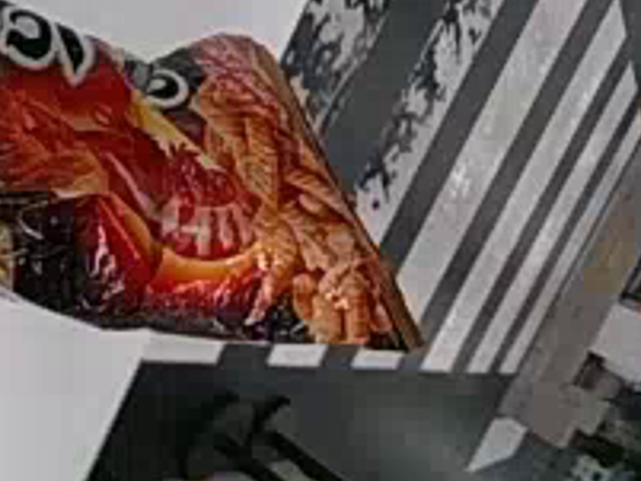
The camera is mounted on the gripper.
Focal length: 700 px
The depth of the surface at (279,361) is 254.2cm.
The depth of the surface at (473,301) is 417.8cm.
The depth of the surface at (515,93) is 327.2cm.
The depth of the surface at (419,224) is 303.7cm.
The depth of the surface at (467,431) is 568.4cm.
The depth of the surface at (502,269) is 437.7cm.
